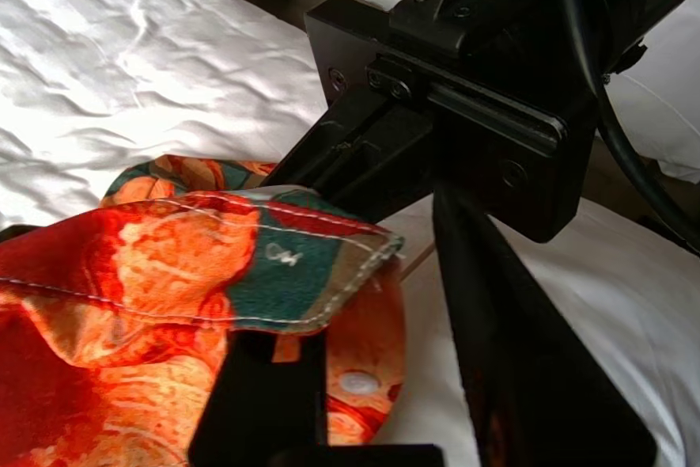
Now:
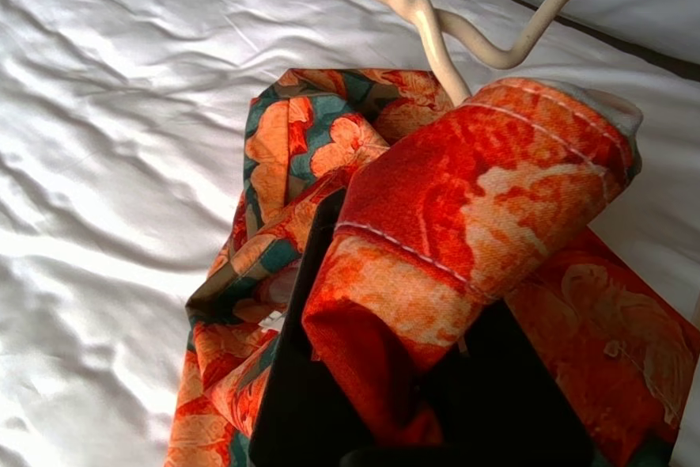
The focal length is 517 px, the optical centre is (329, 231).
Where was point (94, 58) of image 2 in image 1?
[3, 128]
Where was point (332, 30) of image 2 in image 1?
[228, 116]
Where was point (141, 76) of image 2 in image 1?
[45, 149]
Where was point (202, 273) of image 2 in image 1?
hidden
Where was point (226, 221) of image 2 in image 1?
hidden
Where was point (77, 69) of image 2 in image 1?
out of view
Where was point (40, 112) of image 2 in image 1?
out of view
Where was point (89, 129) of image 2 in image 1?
out of view
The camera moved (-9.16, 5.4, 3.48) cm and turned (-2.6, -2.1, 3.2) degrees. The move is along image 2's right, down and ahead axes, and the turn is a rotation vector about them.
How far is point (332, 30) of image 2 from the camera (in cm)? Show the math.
In image 1: (228, 116)
Lens distortion: small
Corrected for the turn = (228, 116) rotated by (2.6, 2.1, -3.2) degrees = (240, 97)
Parallax in x = 240 - 332 = -92 px
Pixels from centre = 240 - 329 = -89 px
Depth = (focal length * move right - pixels from centre * move ahead) / parallax = (517 * (-9.16) - (-89) * 3.48) / (-92) = (-4735.72 - (-309.72)) / (-92) = -4426 / (-92) = 48.1 cm
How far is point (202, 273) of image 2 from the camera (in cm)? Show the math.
In image 1: hidden, so can't triangulate
Depth: about 35.5 cm
